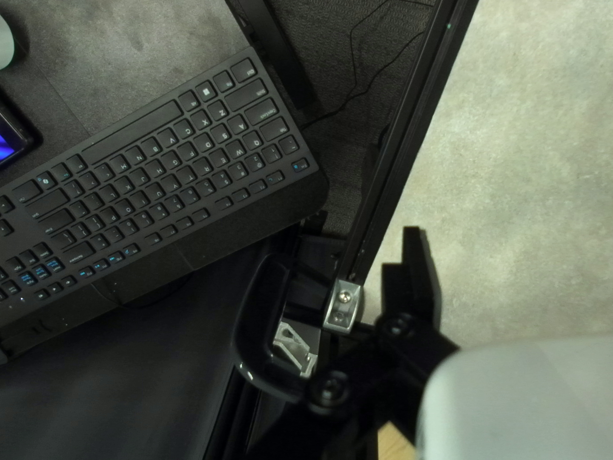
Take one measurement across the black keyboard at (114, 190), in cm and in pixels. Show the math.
Physical span: about 12.6 cm
Edge pixels: (87, 139), (148, 253)
Span in pixels = sqrt((148 - 87)^2 + (253 - 139)^2) = 129 px
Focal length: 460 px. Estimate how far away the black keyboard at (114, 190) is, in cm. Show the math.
Distance from the camera = focal length * physical span / span in pixels = 460 * 12.6 / 129 = 44.9 cm
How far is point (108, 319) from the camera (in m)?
0.808
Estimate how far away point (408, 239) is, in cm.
13.7
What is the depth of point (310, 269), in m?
0.461
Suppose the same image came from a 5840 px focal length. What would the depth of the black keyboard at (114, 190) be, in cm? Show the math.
Distance from the camera = focal length * physical span / span in pixels = 5840 * 12.6 / 129 = 570.4 cm
